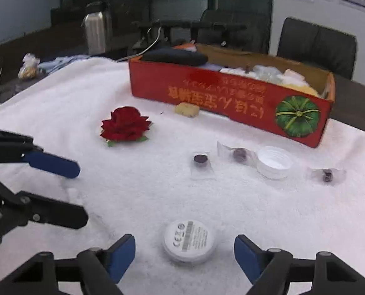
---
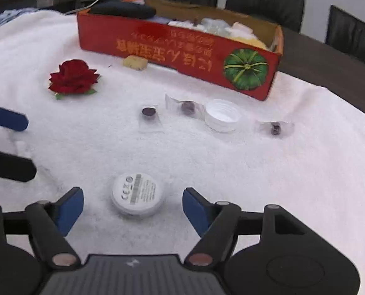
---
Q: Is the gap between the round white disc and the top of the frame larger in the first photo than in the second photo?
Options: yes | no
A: yes
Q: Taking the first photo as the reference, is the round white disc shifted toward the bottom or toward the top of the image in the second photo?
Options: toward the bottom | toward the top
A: toward the top
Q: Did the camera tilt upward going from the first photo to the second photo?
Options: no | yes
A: no
